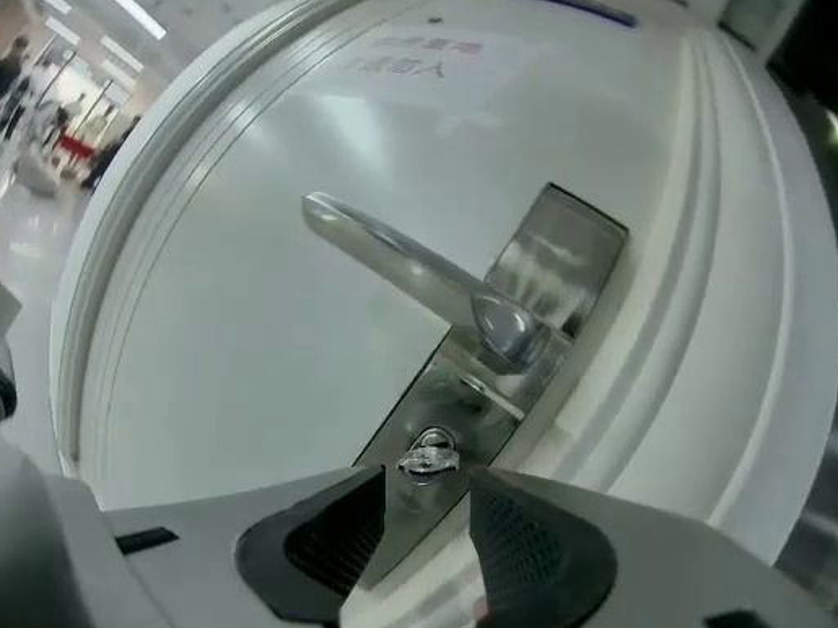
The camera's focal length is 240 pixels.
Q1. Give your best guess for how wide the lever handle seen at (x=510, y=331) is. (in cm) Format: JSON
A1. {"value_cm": 2}

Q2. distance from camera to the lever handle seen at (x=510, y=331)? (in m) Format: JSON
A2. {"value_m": 0.09}

